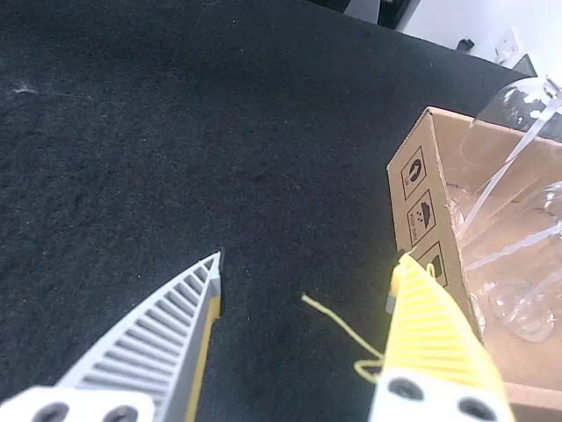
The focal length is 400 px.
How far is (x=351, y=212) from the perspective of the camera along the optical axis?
24.0 cm

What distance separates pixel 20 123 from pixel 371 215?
0.210 metres

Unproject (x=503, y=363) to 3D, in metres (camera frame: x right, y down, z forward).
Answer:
(0.116, 0.078, 0.198)

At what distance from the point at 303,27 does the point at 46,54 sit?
210 millimetres

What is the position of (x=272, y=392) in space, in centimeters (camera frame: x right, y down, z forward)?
(0.1, 7.9, 17.0)

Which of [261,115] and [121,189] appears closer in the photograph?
[121,189]

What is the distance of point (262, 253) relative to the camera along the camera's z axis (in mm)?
210

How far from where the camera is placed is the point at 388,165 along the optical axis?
270mm

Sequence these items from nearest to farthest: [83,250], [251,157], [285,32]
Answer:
1. [83,250]
2. [251,157]
3. [285,32]

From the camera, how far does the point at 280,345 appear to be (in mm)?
183

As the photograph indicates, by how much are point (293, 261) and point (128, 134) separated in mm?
124

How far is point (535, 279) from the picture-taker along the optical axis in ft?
0.770

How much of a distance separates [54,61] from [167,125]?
0.091m

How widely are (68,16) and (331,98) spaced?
205 mm

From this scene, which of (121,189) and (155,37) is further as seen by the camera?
(155,37)

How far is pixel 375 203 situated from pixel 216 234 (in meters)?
0.103

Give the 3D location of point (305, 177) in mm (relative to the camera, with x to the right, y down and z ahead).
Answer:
(22, -18, 250)

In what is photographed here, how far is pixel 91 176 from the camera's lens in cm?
21.6

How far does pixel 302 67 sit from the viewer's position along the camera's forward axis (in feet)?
1.057

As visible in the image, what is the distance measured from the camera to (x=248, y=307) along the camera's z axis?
19.0cm

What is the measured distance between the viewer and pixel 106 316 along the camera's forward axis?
0.573ft

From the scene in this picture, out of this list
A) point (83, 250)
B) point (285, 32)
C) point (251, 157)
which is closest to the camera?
point (83, 250)

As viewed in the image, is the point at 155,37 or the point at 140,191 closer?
the point at 140,191
